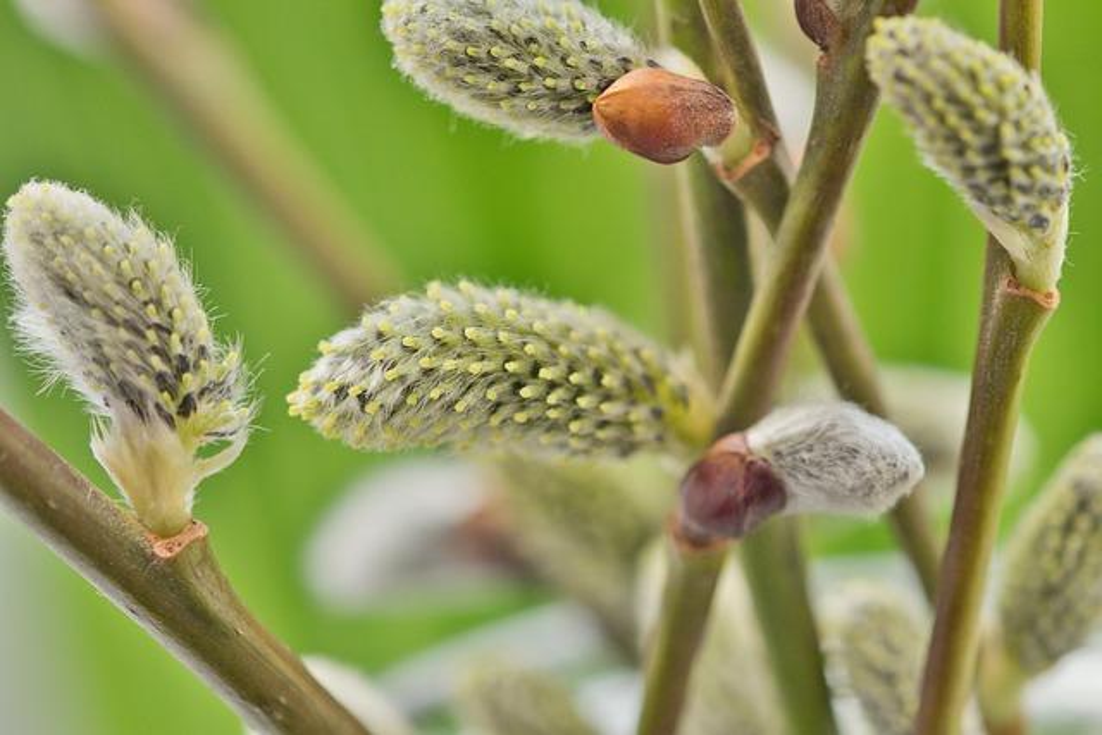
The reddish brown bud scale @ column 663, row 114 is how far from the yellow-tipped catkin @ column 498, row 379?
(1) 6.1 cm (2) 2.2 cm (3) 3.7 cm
2
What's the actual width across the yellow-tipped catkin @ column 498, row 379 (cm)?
1.1 cm
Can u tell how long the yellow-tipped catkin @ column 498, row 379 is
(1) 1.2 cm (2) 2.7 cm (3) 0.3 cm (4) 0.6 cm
2
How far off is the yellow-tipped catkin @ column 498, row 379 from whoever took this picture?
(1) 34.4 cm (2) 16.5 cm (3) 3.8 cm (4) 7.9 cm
2
